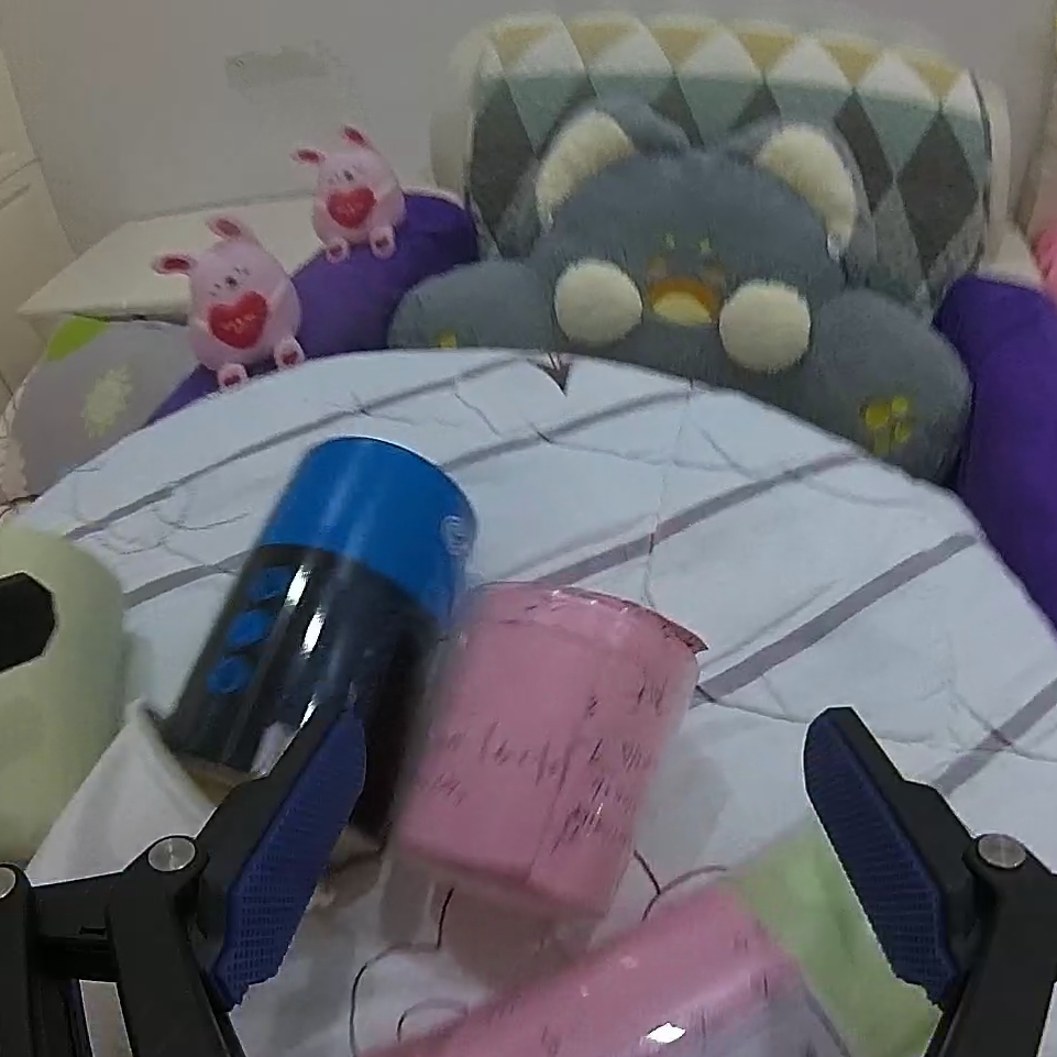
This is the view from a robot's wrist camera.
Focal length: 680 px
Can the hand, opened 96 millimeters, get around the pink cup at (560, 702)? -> Yes
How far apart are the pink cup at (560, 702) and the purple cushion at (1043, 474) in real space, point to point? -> 49.2 centimeters
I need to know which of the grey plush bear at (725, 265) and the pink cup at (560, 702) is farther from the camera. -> The grey plush bear
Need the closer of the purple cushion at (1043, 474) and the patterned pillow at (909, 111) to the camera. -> The purple cushion
